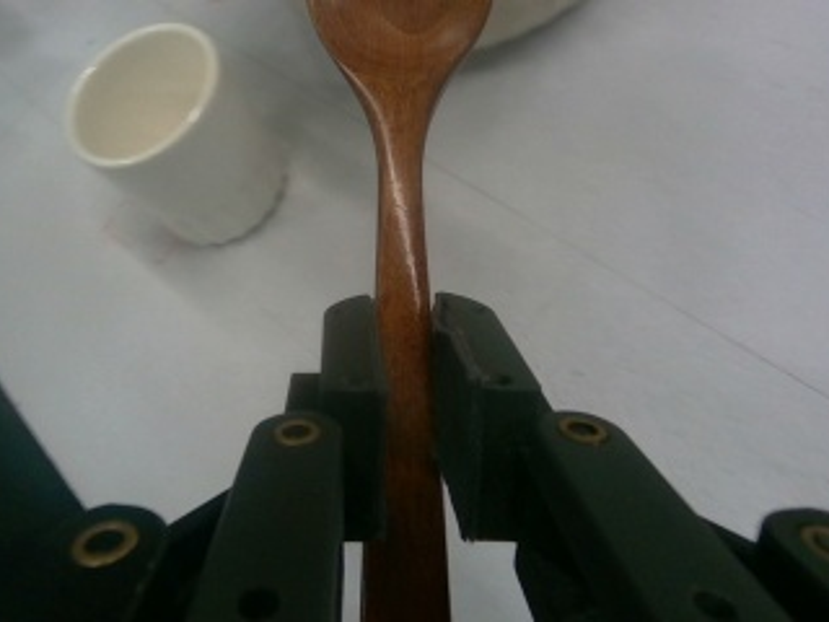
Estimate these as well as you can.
Q: Any idea how wide the white cup @ (x=138, y=81) is? Roughly is fine.
A: 55 mm
Q: How far is the white cup @ (x=138, y=81) located from the brown wooden spoon @ (x=397, y=42)? Roughly is fine.
A: 152 mm
Q: In this picture, how far from the camera is the white cup @ (x=138, y=81)? Roughly is fine.
A: 226 mm
